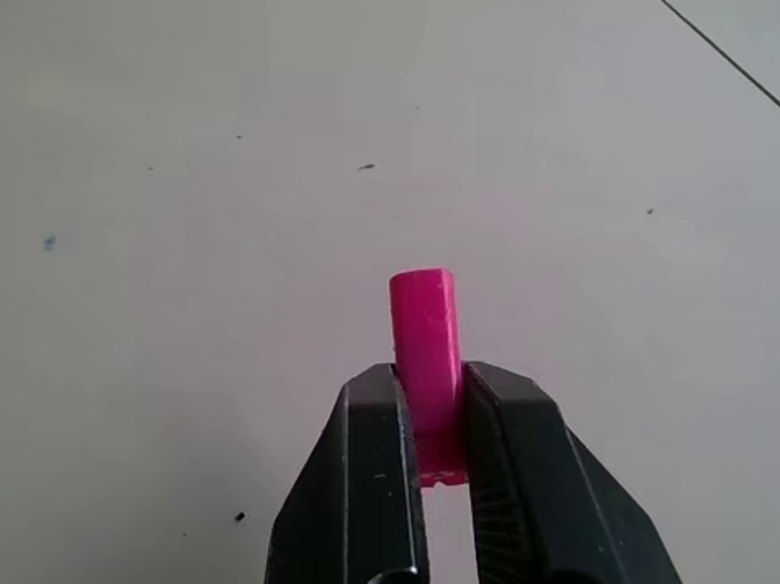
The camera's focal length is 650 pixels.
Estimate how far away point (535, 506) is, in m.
0.064
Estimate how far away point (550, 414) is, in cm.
7.4
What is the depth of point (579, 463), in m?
0.067
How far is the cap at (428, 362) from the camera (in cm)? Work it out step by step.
Actual span ≈ 3.1 cm
Opposite edges: (421, 271), (438, 481)
Span in pixels = √((438 - 421)² + (481 - 271)²) = 211 px
Depth = focal length · actual span / span in pixels = 650 · 3.1 / 211 = 9.5 cm
